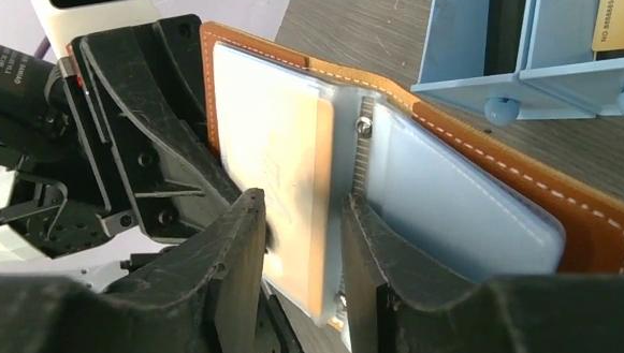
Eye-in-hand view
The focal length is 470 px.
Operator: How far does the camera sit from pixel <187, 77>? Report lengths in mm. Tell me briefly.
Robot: The depth of pixel <187, 77> is 214 mm.
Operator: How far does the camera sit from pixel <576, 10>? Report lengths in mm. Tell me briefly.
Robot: The depth of pixel <576, 10> is 237 mm.
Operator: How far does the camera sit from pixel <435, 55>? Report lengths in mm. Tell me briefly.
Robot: The depth of pixel <435, 55> is 288 mm.
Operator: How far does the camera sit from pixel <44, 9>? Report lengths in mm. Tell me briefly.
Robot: The depth of pixel <44, 9> is 212 mm.
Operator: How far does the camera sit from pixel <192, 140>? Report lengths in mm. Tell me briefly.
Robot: The depth of pixel <192, 140> is 194 mm.
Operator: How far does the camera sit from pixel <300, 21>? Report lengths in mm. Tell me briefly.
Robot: The depth of pixel <300, 21> is 600 mm.
